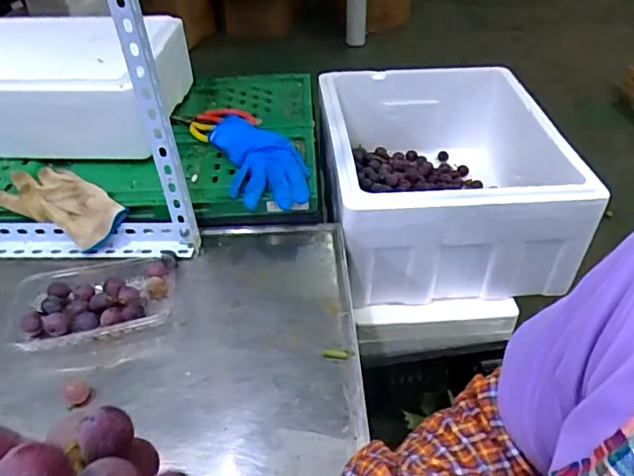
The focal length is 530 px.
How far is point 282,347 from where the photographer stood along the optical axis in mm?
586

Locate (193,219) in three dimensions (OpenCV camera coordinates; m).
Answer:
(-0.161, -0.024, 0.692)

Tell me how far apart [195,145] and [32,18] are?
35.9cm

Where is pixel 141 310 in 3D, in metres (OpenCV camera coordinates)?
(-0.204, 0.084, 0.616)

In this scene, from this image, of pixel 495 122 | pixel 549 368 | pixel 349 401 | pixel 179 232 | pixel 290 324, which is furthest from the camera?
pixel 495 122

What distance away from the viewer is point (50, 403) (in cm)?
54.2

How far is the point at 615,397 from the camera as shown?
0.20 meters

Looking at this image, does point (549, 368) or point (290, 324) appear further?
point (290, 324)

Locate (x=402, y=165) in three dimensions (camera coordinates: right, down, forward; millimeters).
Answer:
(165, -139, 1019)

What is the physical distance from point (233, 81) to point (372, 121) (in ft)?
0.89

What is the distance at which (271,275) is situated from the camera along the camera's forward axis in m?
0.69

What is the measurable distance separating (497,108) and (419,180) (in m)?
0.20

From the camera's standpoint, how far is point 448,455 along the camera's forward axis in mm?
344

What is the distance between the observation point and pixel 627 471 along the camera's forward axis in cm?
18.2

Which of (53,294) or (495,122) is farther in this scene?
(495,122)

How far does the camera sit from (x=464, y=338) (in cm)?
84.0

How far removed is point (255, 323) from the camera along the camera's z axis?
61.9 cm

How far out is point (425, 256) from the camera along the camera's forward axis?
764 mm

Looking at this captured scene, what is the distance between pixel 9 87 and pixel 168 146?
0.959ft

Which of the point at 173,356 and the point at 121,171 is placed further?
the point at 121,171

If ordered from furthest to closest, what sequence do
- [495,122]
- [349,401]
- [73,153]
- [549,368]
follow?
[495,122] → [73,153] → [349,401] → [549,368]

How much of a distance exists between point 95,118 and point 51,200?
0.13 m

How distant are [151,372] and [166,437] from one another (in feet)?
0.27
